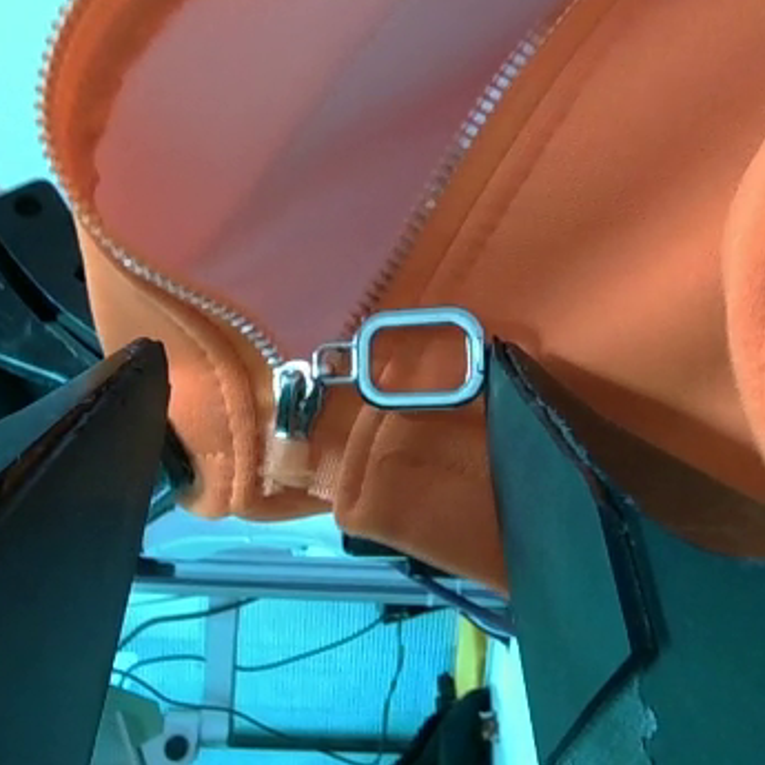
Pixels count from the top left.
[request] Along the approach vector, what's the offset from the TCP to the zipper teeth at (136, 267)? Use a full sentence.
[reply] In the gripper's forward direction, the gap from the tips to the zipper teeth at (136, 267) measures 1.2 cm.
[request] Where does the zipper teeth at (136, 267) sit, left or right, with respect to the gripper? Use a full sentence.
[reply] Relative to the end effector, the zipper teeth at (136, 267) falls on the left.
